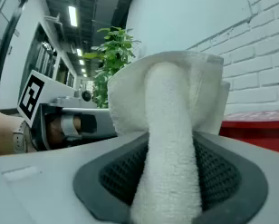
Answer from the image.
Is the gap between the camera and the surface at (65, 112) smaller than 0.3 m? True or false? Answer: True.
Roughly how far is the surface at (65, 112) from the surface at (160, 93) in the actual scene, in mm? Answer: 111 mm.
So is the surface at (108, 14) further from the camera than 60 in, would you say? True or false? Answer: True.
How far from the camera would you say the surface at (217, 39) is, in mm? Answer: 566 mm.
